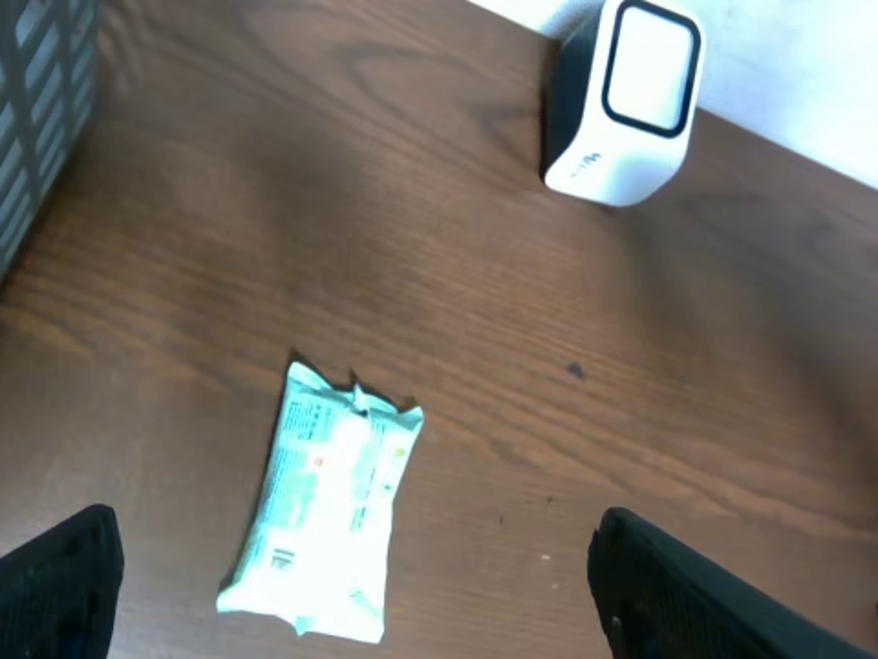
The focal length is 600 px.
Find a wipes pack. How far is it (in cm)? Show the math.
Location: (313, 566)
Edge pixels: (263, 489), (391, 528)
Size in pixels = sqrt((391 - 263)**2 + (528 - 489)**2) = 134 px
Actual size ~ 7.1 cm
Distance from the camera = focal length * actual size / size in pixels = 600 * 7.1 / 134 = 31.8 cm
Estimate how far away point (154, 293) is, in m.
0.338
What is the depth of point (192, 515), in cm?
31.5
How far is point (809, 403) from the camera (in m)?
0.480
